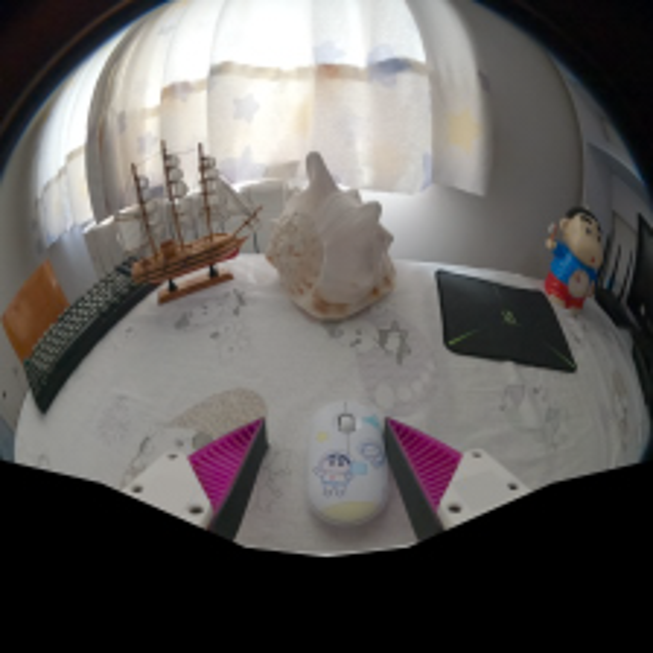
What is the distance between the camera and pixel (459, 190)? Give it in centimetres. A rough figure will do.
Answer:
54 centimeters
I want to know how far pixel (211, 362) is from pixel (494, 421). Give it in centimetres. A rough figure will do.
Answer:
30 centimeters
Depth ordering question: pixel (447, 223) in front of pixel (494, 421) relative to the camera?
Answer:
No
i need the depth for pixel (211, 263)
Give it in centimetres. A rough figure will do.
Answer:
35 centimeters
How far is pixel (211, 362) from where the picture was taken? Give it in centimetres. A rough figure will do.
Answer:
26 centimeters
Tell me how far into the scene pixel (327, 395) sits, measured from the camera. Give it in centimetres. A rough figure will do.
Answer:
23 centimeters
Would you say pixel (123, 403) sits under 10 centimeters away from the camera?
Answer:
No
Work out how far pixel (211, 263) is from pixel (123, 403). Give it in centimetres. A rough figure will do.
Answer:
24 centimeters
